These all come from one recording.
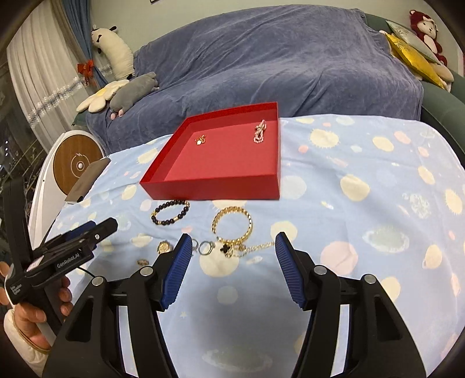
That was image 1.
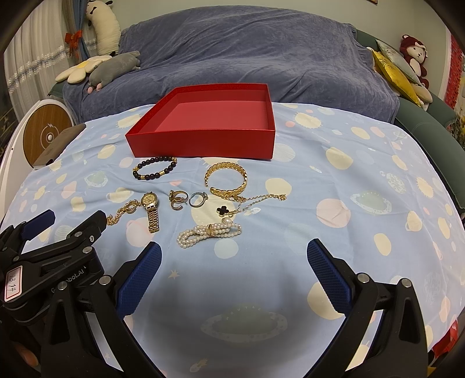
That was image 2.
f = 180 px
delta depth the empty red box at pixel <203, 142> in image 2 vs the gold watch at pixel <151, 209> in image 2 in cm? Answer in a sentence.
The gap is 4.7 cm.
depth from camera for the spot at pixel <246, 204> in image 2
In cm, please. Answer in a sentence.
That's 21.2 cm.
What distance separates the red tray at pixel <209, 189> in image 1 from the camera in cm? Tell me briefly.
Maybe 26.2 cm.
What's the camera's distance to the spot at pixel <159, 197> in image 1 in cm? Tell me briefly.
About 31.2 cm.
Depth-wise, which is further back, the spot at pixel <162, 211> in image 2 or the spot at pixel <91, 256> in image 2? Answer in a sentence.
That would be the spot at pixel <162, 211> in image 2.
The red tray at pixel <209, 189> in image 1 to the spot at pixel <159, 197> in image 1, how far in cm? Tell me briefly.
Straight line: 11.5 cm.
